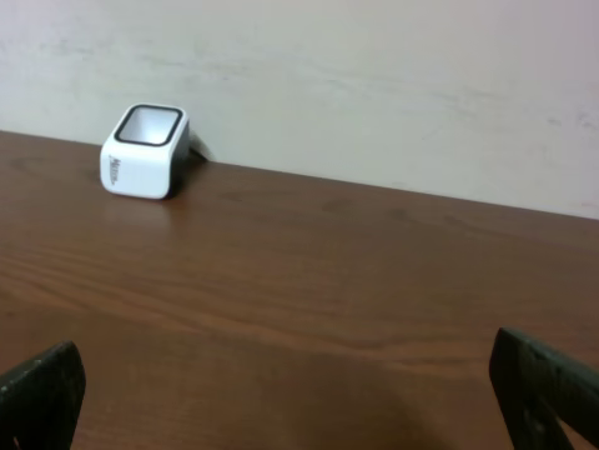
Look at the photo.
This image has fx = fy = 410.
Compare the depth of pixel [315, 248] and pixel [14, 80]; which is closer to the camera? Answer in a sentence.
Pretty sure it's pixel [315, 248].

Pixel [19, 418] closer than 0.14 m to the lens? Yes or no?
yes

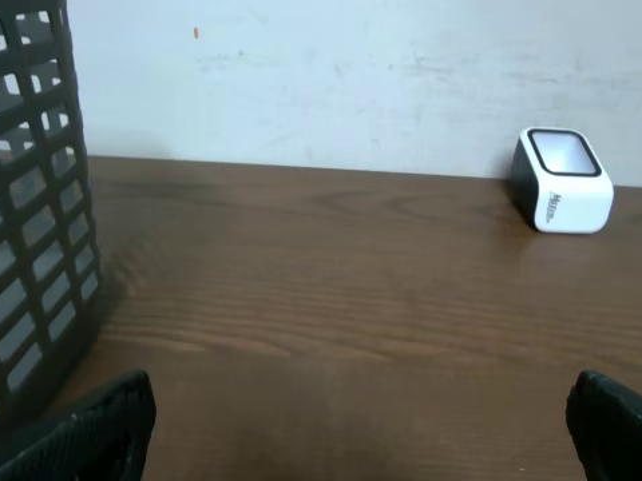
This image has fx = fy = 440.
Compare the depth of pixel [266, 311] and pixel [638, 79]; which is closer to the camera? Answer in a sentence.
Pretty sure it's pixel [266, 311].

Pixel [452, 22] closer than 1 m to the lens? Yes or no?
yes

